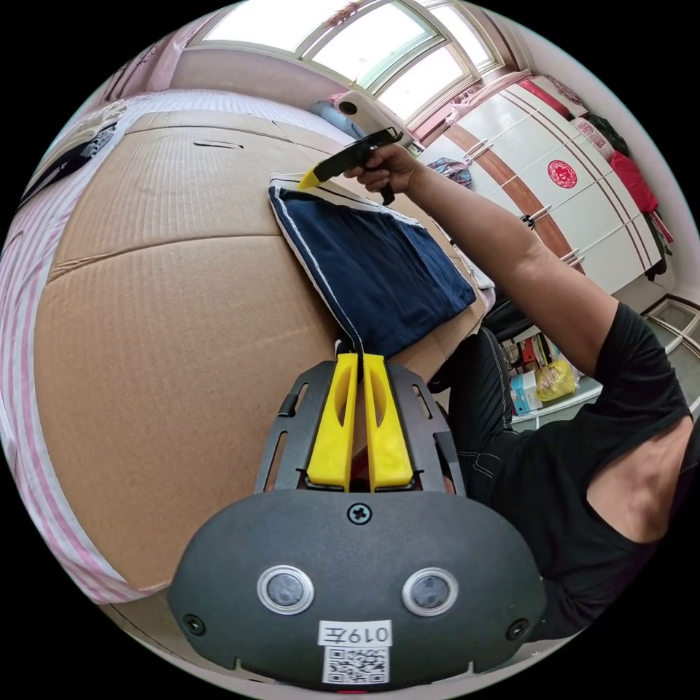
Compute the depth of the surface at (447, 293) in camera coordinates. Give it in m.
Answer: 0.520
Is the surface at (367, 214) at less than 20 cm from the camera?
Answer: No
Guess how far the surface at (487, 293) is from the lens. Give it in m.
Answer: 1.174
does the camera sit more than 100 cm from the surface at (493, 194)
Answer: Yes
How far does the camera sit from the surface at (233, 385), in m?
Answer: 0.166
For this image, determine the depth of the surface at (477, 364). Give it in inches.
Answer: 26.4
